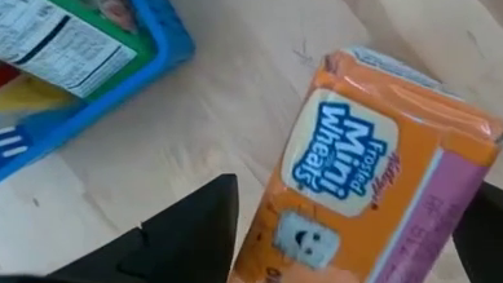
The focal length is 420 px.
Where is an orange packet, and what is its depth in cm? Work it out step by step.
Pixel: (393, 147)
Opposite edges: (274, 172), (440, 250)
Size in pixels = sqrt((440 - 274)^2 + (250 - 172)^2) = 183 px
Physical size: about 3.7 cm
Distance = focal length * physical size / size in pixels = 420 * 3.7 / 183 = 8.5 cm
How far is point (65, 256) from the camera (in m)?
0.256
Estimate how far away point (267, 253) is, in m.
0.089
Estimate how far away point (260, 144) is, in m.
0.217
